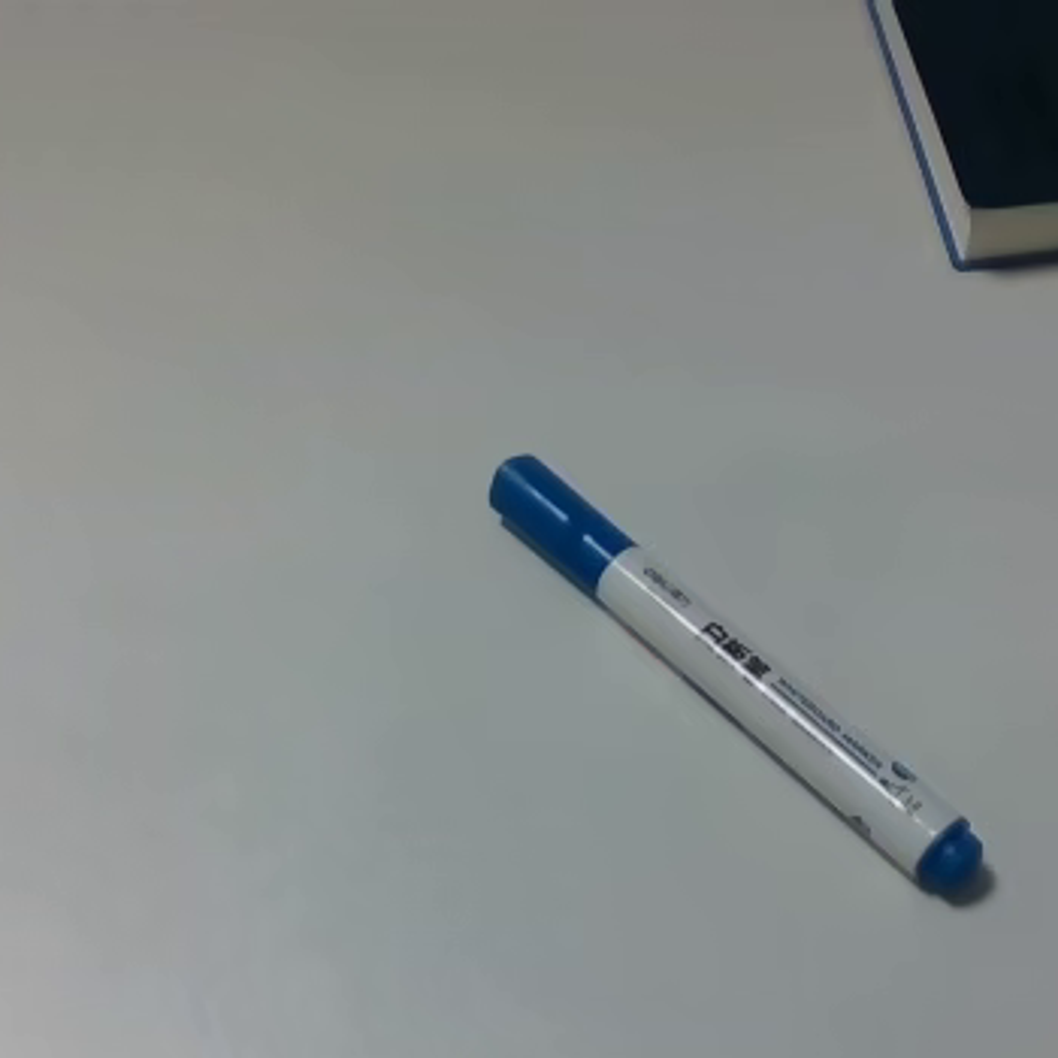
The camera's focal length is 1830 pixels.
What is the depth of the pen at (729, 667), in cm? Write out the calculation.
Physical size ~ 14.0 cm
Edge pixels: (499, 467), (978, 884)
Size in the image = sqrt((978 - 499)**2 + (884 - 467)**2) = 635 px
Distance from the camera = focal length * physical size / size in the image = 1830 * 14.0 / 635 = 40.3 cm
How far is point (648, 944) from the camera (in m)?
0.366
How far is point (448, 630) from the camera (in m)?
0.405
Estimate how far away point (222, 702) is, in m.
0.394
